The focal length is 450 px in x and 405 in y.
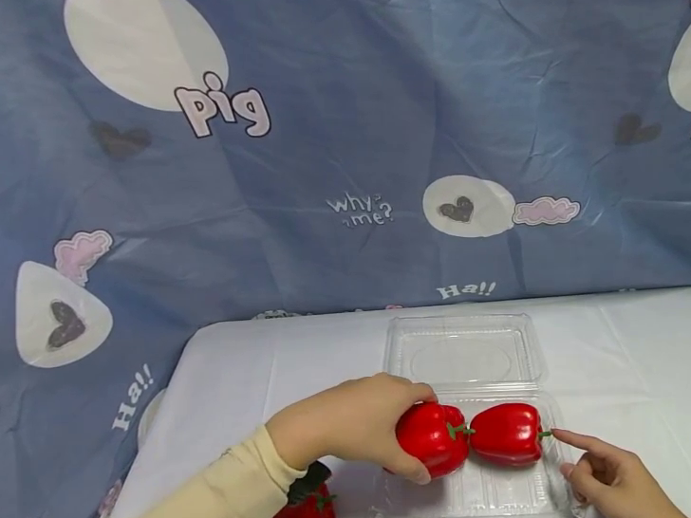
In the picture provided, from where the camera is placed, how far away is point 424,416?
441 mm

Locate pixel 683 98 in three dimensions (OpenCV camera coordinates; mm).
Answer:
(385, -208, 458)

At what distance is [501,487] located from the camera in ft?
1.68

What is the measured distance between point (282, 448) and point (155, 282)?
395 mm

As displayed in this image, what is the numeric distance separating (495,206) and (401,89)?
0.661 ft

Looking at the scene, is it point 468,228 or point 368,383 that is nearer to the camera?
point 368,383

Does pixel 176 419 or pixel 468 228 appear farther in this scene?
pixel 176 419

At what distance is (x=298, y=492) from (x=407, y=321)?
1.238 feet

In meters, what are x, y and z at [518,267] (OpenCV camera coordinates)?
(0.270, 0.013, 0.674)

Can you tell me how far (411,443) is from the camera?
42.5 cm

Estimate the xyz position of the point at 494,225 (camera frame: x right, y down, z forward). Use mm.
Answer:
(203, -51, 596)

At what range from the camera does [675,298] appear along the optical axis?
0.69 metres

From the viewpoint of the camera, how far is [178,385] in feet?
2.39

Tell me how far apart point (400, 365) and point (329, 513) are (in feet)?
0.77

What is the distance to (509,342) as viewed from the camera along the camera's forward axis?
0.68 m

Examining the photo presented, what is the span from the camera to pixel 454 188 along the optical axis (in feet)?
1.85

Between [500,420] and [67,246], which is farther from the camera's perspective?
[67,246]

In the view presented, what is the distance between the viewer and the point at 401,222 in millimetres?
628

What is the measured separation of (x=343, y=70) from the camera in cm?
46.5

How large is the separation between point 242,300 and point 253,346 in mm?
81

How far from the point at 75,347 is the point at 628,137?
0.67m

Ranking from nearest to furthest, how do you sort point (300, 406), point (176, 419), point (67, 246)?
point (300, 406) < point (67, 246) < point (176, 419)

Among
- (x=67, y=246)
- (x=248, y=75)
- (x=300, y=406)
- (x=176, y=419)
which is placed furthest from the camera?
(x=176, y=419)
